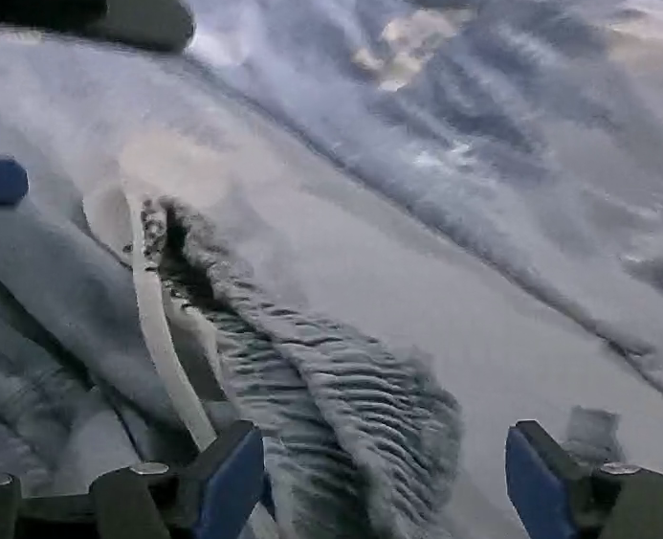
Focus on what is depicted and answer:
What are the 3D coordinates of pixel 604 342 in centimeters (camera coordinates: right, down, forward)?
(20.7, 5.6, 51.7)

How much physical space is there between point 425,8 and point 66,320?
676mm

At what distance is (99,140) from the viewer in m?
0.50

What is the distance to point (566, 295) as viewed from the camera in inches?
20.99

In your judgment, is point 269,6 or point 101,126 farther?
point 269,6

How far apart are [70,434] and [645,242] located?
21.41 inches

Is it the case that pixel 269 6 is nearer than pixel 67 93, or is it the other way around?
pixel 67 93

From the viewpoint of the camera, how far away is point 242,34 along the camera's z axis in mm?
701

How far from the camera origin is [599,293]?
54.6 centimetres

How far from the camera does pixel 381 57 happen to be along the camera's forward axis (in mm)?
727

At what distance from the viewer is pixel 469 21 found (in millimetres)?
796

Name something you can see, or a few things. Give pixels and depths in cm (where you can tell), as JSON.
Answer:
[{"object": "white drawstring", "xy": [159, 330]}, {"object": "ribbed waistband", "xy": [344, 385]}, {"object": "duvet", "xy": [574, 78], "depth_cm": 73.1}]

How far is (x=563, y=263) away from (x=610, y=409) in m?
0.15

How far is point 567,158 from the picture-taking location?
682 mm

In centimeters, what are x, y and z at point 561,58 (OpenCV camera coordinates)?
(25.3, -23.5, 74.4)

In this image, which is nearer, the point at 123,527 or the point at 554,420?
the point at 123,527

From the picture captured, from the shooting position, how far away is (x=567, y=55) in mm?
745

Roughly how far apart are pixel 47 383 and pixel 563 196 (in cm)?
49.6
